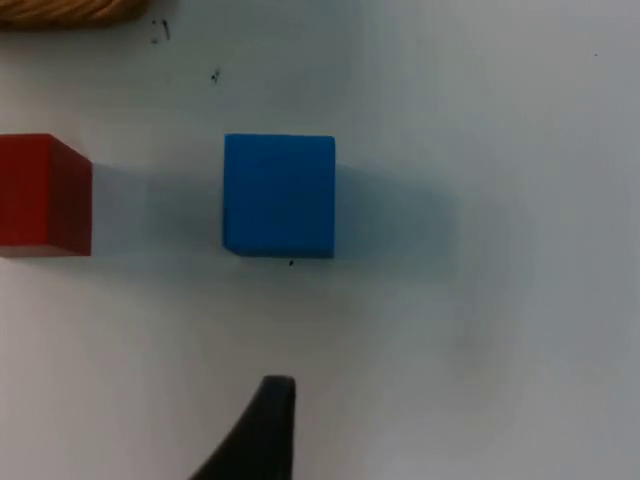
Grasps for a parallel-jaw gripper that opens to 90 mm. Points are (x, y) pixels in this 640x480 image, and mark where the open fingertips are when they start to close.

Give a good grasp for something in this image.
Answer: [[211, 204], [357, 204]]

